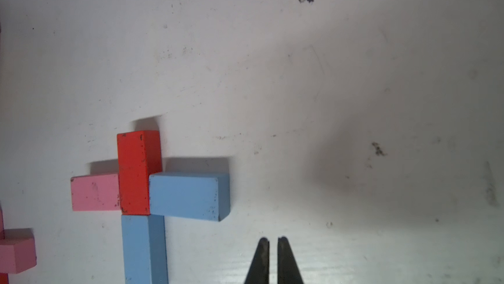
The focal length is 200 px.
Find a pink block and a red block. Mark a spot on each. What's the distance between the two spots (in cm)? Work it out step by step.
Pink block: pixel (95, 191), depth ≈ 16.7 cm
Red block: pixel (139, 156), depth ≈ 15.2 cm
Difference in the image plane ≈ 5.6 cm
Depth difference = 16.7 − 15.2 = 1.5 cm
Distance = √(difference in the image plane² + depth difference²) = √(5.6² + 1.5²) = 5.8 cm
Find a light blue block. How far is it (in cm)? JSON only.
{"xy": [143, 234], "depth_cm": 15.1}
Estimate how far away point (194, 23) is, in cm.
15.3
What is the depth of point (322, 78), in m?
0.125
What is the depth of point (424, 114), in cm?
10.8
